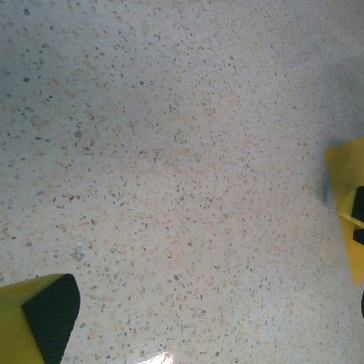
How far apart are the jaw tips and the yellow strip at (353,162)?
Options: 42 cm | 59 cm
42 cm
